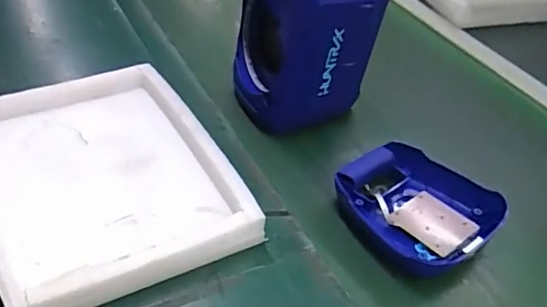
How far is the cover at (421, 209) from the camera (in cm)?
62.4
